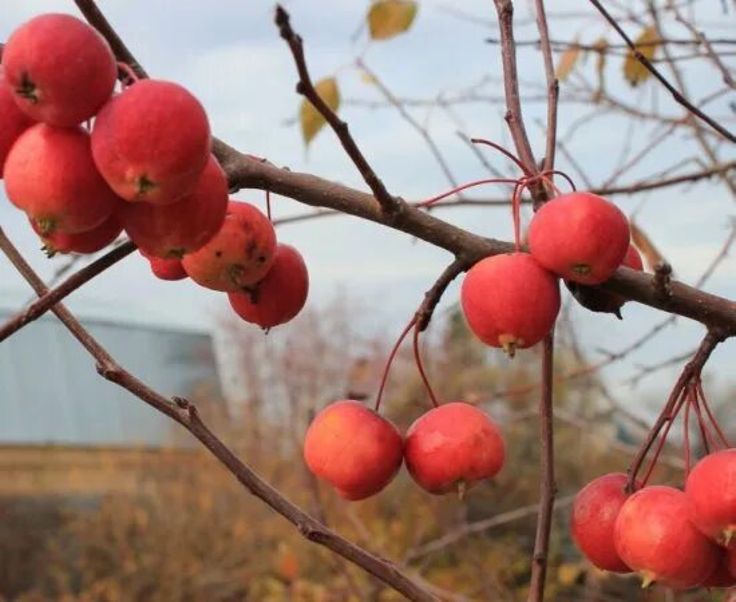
From this photo, how wide is the small red apple at pixel [151, 142]? 0.029m
Which sits in front relative to the camera, the thin red stem at pixel [463, 187] or the bare twig at pixel [332, 115]? the bare twig
If you measured the bare twig at pixel [332, 115] with a tape, what would you get along its longest side? 0.059m
